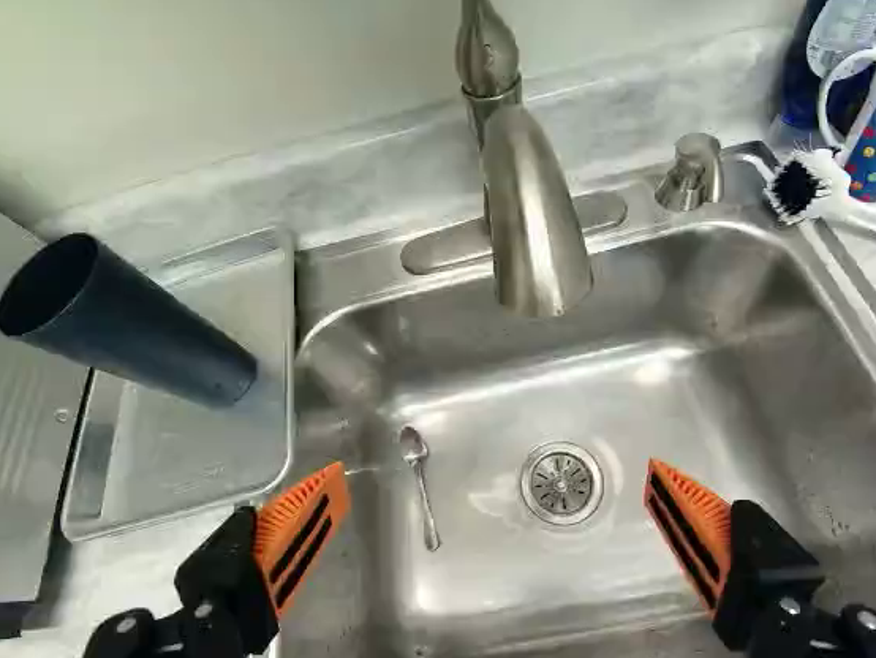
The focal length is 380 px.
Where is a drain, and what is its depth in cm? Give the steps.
Pixel: (560, 478)
Edge pixels: (561, 443), (561, 524)
Apparent size = 524 − 443 = 81 px
Real size ≈ 10.9 cm
Distance from the camera = focal length × real size ÷ apparent size = 380 × 10.9 ÷ 81 = 51.1 cm
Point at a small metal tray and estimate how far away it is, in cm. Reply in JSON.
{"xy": [155, 457], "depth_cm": 37.7}
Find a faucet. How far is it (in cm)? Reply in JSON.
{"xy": [538, 247], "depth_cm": 18.1}
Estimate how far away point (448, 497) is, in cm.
53.5
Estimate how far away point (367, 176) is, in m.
0.425
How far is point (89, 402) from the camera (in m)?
0.376
